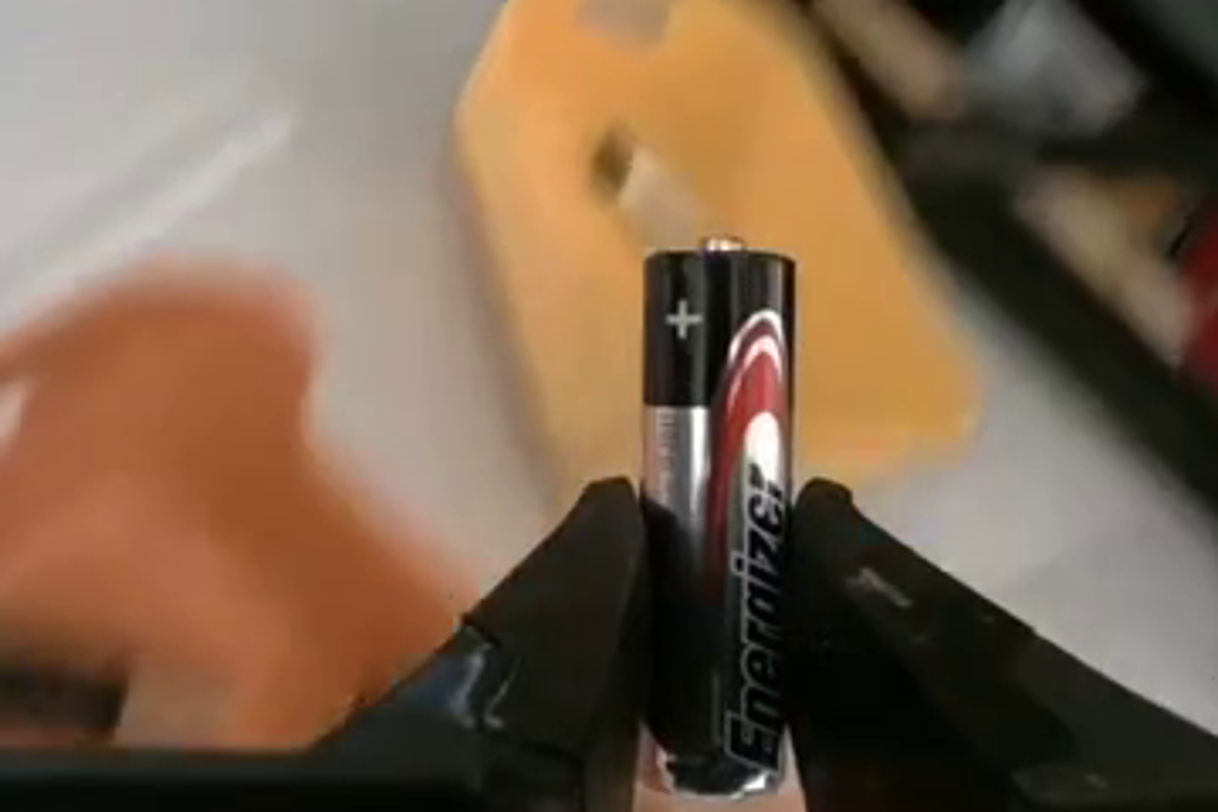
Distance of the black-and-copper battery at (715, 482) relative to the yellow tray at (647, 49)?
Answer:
25.2 cm
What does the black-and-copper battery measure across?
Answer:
1.2 cm
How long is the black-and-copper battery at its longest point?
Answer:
4.7 cm
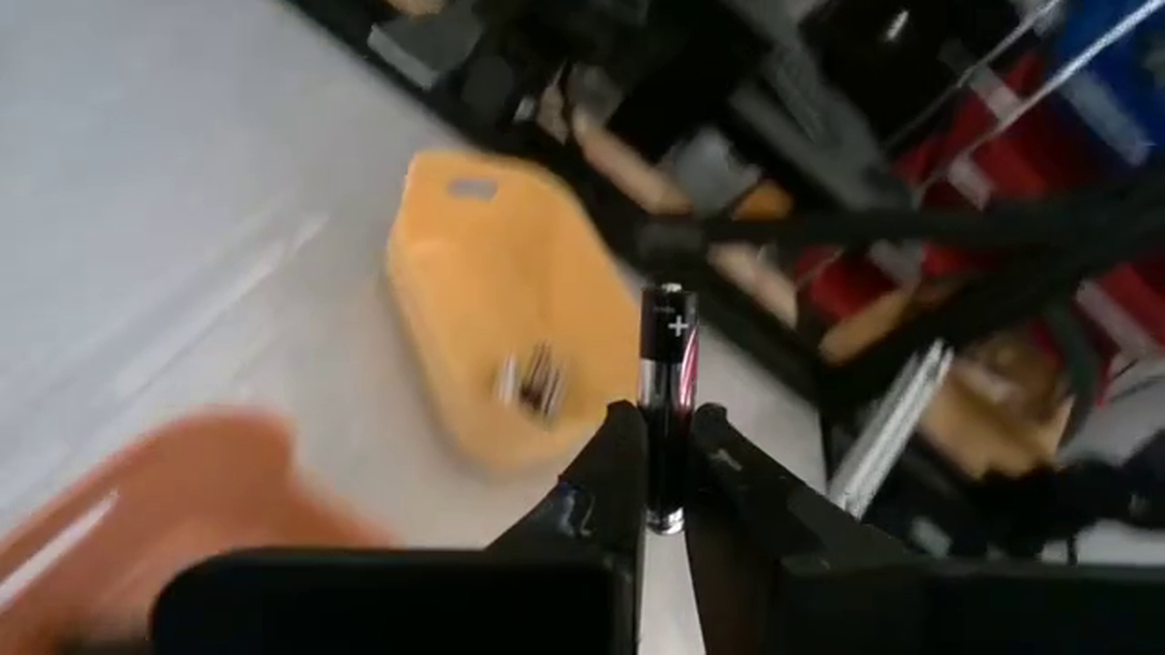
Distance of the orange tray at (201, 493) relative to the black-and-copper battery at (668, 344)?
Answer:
15.2 cm
